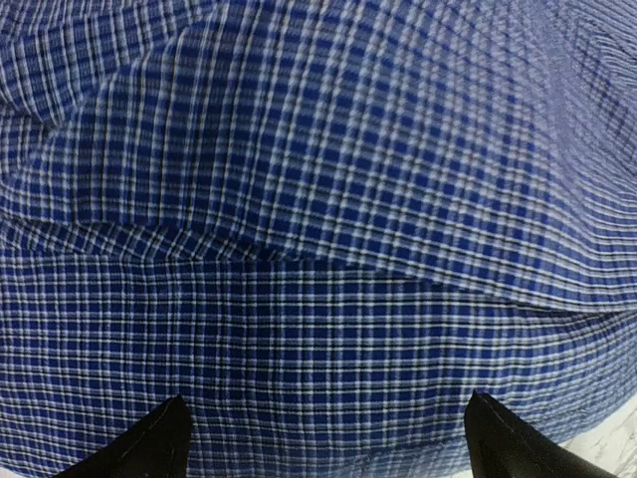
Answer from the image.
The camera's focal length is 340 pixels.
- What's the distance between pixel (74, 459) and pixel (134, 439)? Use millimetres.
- roughly 97 mm
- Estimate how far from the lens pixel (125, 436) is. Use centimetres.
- 6.5 cm, roughly.
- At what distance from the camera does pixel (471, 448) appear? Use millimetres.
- Roughly 86 mm from the viewpoint.
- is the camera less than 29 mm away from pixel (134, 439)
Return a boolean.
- false
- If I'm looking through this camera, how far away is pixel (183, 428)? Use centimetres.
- Pixel (183, 428) sits about 8.9 cm away.
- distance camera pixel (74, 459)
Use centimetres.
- The camera is 10.5 cm from pixel (74, 459).
